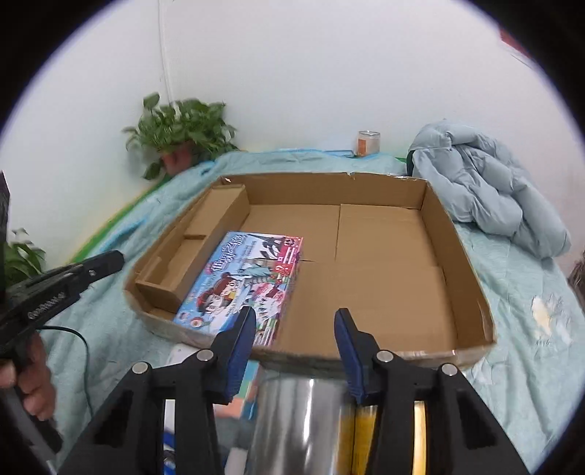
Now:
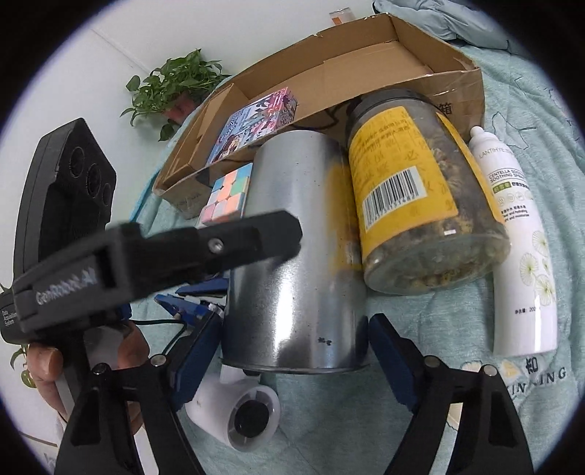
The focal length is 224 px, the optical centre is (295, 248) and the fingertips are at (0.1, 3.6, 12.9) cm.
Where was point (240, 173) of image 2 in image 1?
[246, 374]
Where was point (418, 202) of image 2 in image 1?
out of view
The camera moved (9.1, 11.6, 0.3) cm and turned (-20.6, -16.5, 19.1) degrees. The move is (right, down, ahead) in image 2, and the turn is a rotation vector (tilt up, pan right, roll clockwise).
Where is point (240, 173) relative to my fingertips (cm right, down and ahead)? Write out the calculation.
In image 1: (246, 374)
Lens distortion: too large to triangulate
Depth by eye ≈ 19.8 cm
Right of the camera ≈ -5.2 cm
Down from the camera ≈ -7.1 cm
From the fingertips = (right, down, depth) - fingertips = (-5.2, -7.1, 19.8) - (0.1, 3.6, 12.9) = (-5.3, -10.7, 6.9) cm
Is that point where the fingertips would close? no
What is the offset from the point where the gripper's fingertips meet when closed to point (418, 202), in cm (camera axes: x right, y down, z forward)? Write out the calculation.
In image 1: out of view, so can't triangulate
Depth by eye ≈ 8.1 cm
Right of the camera ≈ 5.1 cm
Down from the camera ≈ -1.9 cm
From the fingertips = (right, down, depth) - fingertips = (5.1, -1.9, 8.1) - (0.1, 3.6, 12.9) = (5.0, -5.5, -4.8) cm
Is that point where the fingertips would close? no
